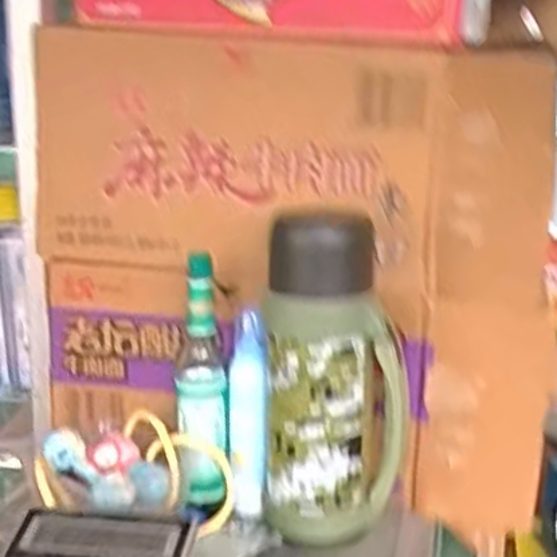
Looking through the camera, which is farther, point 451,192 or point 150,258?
point 150,258

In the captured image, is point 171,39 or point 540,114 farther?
point 171,39

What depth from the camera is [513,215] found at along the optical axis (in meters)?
0.69

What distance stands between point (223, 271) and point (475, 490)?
30.8 centimetres

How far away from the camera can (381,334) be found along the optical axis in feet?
2.26

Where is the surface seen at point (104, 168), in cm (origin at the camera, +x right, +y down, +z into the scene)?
(-16.7, -10.6, 84.3)

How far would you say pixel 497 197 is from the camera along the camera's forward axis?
69.2cm

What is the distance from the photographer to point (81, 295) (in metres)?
0.84

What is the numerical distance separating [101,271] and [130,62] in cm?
20.0

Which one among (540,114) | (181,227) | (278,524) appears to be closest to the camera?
(540,114)

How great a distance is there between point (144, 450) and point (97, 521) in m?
0.11

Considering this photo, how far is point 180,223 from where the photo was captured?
2.629 ft

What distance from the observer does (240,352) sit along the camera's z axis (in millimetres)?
763

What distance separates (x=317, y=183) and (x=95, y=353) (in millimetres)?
284

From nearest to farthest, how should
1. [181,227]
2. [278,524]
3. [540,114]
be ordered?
[540,114], [278,524], [181,227]

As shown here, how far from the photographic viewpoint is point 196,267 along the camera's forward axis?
0.74 m

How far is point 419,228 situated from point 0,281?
1.963 feet

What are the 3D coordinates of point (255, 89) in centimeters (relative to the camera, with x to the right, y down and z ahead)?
(-2.1, -17.8, 81.3)

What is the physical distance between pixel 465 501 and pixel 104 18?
0.55 m

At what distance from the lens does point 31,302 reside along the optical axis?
1076mm

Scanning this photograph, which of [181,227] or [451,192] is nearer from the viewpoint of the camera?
[451,192]

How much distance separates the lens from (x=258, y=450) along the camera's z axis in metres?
0.76

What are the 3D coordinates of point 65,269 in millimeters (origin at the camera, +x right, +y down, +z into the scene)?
(-206, -9, 851)
